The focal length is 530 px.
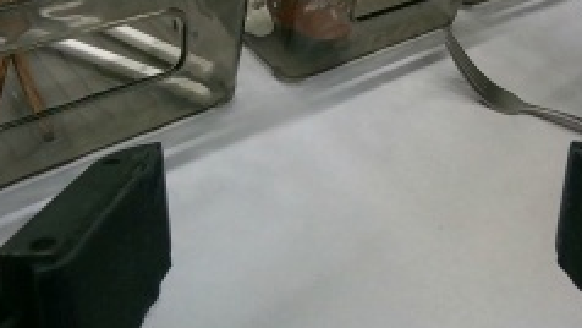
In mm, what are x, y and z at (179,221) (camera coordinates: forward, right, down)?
(212, -43, 22)

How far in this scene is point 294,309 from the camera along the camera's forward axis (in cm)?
19.4

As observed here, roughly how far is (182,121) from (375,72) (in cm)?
11.7

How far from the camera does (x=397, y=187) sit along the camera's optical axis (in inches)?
9.63

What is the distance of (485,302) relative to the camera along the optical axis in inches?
8.24

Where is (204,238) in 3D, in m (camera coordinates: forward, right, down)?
(0.208, -0.033, 0.028)

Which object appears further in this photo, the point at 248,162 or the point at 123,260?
the point at 248,162

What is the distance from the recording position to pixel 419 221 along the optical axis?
23.2 centimetres

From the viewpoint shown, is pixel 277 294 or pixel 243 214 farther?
pixel 243 214

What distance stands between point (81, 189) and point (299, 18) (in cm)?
18.9

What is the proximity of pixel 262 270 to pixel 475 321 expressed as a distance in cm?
8.4

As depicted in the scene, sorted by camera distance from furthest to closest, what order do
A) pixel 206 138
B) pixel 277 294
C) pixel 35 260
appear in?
pixel 206 138
pixel 277 294
pixel 35 260

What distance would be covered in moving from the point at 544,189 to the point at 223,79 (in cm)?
16.7

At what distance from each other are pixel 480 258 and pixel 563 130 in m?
0.122

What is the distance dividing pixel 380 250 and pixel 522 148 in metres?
0.117

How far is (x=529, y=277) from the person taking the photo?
0.728 feet

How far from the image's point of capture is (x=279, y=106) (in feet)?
0.879

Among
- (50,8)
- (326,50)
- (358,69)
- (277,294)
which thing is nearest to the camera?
(50,8)

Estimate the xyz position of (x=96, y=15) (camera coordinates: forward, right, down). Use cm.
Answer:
(18.0, -6.5, -5.0)

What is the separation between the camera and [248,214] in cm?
21.9

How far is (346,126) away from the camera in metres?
0.266

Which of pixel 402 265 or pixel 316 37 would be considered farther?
pixel 316 37

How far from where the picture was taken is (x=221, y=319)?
18.7 cm
